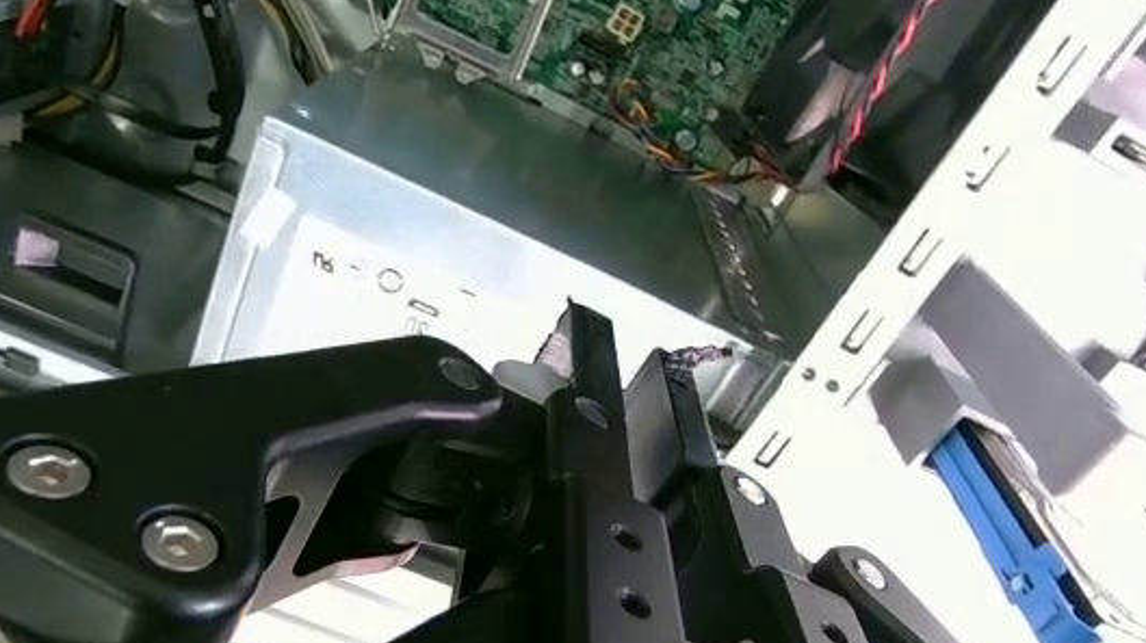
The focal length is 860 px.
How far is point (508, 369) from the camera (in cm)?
13.0
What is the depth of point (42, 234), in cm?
21.5
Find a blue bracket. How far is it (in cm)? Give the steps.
Location: (1021, 557)
Edge pixels: (988, 563), (1037, 530)
Size in the image = √((1037 − 988)² + (563 − 530)²) = 59 px
True size ≈ 2.0 cm
Distance from the camera = focal length × true size / size in the image = 860 × 2.0 / 59 = 29.2 cm
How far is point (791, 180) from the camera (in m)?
0.211
